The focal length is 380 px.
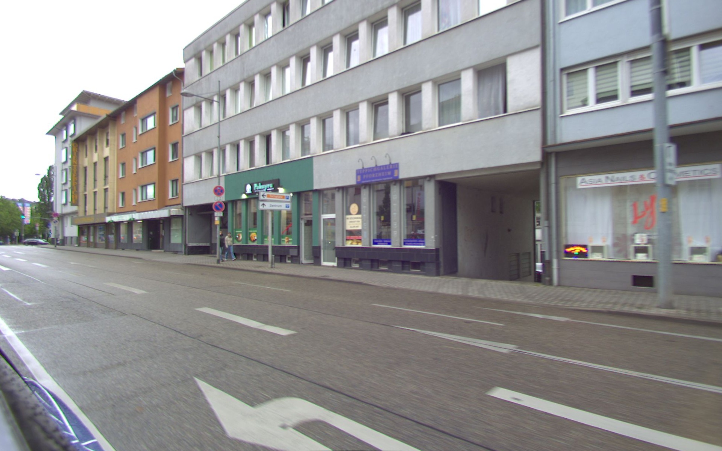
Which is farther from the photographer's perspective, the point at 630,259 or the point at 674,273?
the point at 630,259

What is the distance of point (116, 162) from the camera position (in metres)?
36.8

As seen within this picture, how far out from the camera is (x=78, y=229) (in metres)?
45.5

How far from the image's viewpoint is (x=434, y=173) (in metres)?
13.4

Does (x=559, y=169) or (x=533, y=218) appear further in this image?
(x=533, y=218)

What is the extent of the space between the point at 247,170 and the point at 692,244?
64.6ft

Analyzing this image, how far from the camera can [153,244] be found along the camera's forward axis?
32010 mm

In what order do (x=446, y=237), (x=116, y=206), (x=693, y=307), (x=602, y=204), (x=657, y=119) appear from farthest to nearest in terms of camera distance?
(x=116, y=206)
(x=446, y=237)
(x=602, y=204)
(x=657, y=119)
(x=693, y=307)

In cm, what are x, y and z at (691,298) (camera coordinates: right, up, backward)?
(768, -165, -857)

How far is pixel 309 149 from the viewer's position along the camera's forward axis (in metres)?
19.4

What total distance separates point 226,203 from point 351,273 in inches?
460

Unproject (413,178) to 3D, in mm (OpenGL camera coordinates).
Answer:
(2230, 1685, -14312)

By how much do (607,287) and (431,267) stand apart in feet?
17.6

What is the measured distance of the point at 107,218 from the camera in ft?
119

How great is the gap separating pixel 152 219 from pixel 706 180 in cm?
3073

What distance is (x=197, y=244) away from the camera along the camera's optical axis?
27.3 m

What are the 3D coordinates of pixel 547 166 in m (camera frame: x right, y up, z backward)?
(5.73, 1.68, -11.18)

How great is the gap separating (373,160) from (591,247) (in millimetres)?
8210

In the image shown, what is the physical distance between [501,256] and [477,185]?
4859mm

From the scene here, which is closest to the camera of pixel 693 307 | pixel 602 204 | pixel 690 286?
pixel 693 307

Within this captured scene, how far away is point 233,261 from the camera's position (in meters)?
22.8

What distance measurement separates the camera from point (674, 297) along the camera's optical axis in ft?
25.9

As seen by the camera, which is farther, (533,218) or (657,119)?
(533,218)
